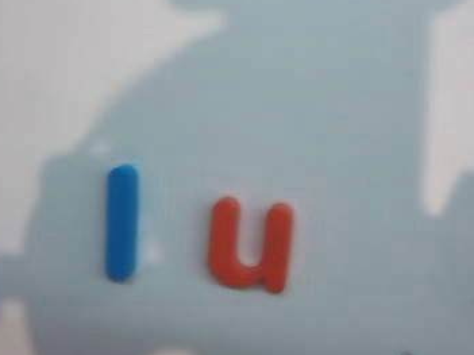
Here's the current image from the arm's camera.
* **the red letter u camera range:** 16.6 centimeters
